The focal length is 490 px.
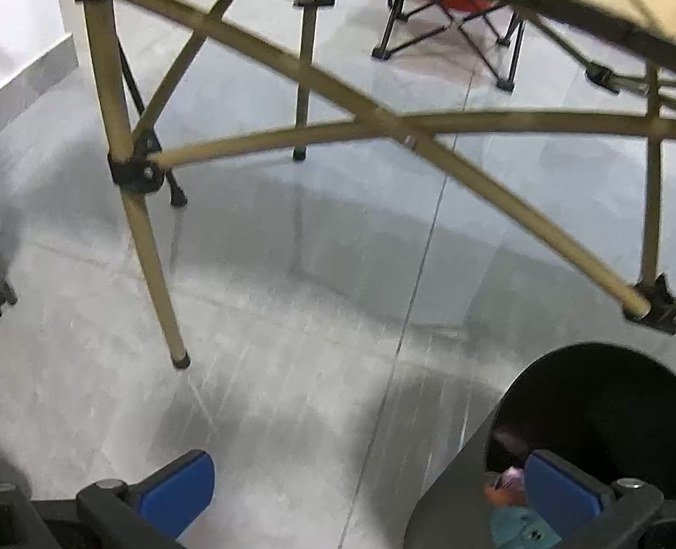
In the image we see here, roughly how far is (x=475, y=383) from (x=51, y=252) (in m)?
0.654

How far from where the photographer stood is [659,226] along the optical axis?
31.5 centimetres

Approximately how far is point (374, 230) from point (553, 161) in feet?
1.490

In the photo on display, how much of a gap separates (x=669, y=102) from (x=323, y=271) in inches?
19.06

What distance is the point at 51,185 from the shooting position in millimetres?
769

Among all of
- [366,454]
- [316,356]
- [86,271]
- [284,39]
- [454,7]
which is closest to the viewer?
[366,454]

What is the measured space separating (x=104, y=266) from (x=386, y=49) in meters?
0.816

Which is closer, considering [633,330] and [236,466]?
[236,466]

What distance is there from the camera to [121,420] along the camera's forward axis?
521 millimetres

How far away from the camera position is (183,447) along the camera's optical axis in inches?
20.00

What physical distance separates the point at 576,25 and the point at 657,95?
0.977 ft

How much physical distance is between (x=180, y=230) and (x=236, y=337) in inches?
8.41

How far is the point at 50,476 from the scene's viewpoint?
0.465 m

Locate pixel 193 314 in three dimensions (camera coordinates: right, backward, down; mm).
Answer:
(-190, -621, 50)

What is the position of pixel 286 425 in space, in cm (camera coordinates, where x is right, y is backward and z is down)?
(-6.0, -53.6, 17.1)

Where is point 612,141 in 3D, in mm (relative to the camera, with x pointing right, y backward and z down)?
(648, -1010, -339)

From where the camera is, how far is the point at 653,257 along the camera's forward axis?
30.5 cm

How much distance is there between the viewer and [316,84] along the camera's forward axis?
24.4cm

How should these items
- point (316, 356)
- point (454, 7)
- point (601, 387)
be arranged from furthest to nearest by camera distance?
point (454, 7)
point (316, 356)
point (601, 387)

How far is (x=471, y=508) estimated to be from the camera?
252 mm

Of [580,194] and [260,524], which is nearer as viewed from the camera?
[260,524]

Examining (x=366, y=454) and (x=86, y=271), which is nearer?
(x=366, y=454)

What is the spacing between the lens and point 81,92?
3.185 feet
